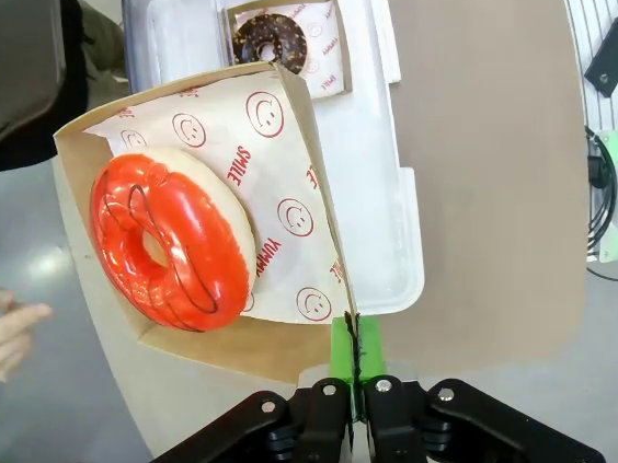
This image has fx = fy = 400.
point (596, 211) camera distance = 55.2 centimetres
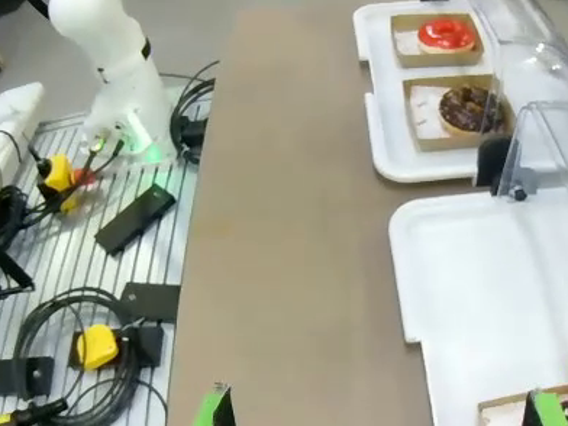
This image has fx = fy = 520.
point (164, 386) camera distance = 69.1 centimetres
